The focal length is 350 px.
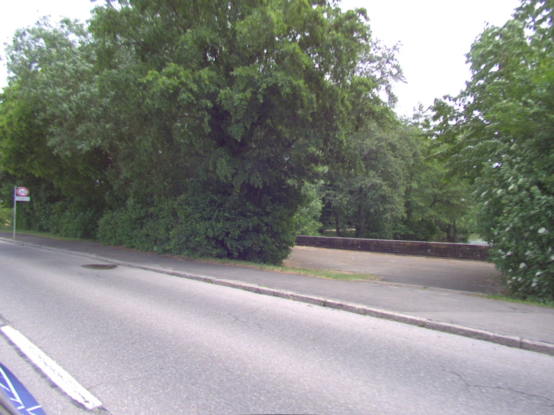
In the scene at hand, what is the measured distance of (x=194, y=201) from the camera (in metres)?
12.0

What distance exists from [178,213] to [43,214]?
738 inches

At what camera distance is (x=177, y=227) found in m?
12.7

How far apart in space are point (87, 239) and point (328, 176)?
1737cm

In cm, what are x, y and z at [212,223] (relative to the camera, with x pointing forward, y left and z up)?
(1156, 214, -53)

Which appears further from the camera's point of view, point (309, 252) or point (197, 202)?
point (309, 252)

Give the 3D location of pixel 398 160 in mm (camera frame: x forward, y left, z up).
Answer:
(29295, -10341, 3872)

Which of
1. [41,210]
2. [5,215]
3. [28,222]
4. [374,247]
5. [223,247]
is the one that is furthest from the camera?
[5,215]

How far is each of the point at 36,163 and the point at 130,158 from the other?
23.7ft

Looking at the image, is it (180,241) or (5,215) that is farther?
(5,215)

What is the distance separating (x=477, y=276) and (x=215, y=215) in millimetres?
9217

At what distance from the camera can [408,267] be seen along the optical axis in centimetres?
1373

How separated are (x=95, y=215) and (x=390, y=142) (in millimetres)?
22698

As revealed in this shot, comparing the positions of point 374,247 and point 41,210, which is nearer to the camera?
point 374,247

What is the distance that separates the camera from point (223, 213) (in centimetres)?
1161

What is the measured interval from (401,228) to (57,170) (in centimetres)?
3406

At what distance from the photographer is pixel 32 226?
31.9 metres

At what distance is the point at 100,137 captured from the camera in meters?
13.0

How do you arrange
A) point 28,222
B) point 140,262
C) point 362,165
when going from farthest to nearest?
point 28,222
point 362,165
point 140,262

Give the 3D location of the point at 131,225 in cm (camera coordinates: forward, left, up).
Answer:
(1517, 634, -77)

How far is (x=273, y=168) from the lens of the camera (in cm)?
1210

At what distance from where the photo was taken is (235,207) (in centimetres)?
1188

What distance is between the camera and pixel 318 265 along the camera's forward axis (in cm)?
1495
